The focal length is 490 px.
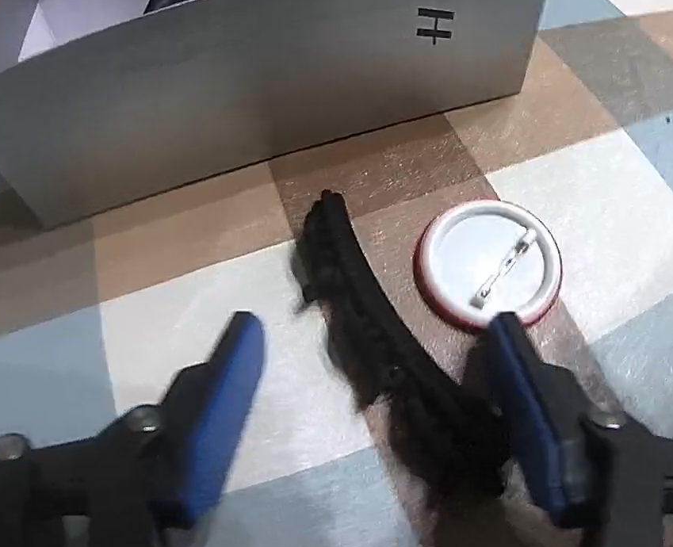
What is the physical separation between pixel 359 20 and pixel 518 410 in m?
0.104

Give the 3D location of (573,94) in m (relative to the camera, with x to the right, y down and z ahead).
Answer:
(0.092, -0.067, 0.163)

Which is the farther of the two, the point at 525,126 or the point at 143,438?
the point at 525,126

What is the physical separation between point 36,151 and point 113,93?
32 millimetres

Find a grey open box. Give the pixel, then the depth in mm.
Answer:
(247, 75), 124 mm

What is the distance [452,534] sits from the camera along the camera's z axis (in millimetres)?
103

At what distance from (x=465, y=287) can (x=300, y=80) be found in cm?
7.4

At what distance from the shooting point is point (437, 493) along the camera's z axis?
108 millimetres

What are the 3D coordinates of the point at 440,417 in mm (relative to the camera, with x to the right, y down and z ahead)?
(24, 35, 112)

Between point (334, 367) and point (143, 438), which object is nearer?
point (143, 438)

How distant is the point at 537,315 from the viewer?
4.87 inches

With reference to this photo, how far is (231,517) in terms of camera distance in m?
0.109

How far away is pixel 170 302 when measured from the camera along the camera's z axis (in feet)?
0.445

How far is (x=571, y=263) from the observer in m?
0.133

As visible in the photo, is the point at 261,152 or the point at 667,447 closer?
the point at 667,447

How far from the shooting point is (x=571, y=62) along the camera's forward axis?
0.172 meters

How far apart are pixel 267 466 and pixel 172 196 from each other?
0.089 m

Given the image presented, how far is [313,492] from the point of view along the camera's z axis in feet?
0.364
